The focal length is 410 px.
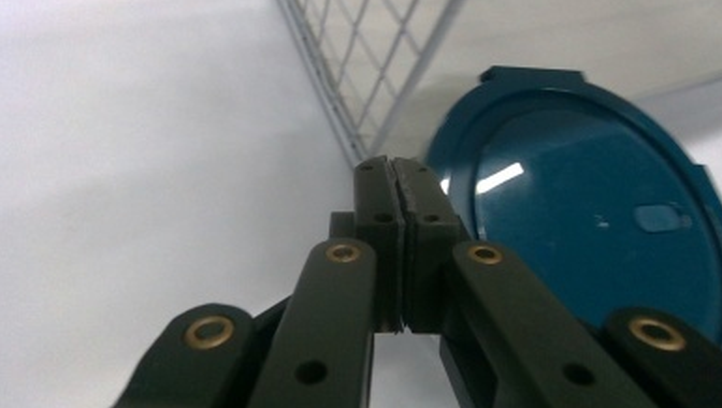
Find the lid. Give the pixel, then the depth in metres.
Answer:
[605,231], 0.158 metres

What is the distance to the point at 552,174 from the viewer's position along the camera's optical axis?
16.1cm

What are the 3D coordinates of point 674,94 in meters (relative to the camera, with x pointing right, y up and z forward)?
(0.246, 0.086, 0.314)

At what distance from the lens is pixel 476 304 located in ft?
0.218

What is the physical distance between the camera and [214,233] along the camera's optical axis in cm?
18.8

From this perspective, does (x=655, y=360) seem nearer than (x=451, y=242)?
Yes

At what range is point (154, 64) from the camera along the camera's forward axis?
210mm

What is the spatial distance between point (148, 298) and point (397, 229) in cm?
13.6

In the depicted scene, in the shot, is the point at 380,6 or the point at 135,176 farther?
the point at 380,6

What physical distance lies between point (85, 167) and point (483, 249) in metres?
0.183

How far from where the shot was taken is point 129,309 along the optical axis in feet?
0.551

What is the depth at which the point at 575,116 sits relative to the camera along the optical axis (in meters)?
0.177

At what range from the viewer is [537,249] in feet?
0.485

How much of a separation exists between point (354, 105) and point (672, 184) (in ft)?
0.506

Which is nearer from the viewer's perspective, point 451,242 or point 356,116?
point 451,242

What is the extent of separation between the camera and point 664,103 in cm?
30.6

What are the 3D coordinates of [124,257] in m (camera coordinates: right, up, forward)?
(-0.102, -0.023, 0.174)

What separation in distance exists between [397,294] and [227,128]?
0.510 feet
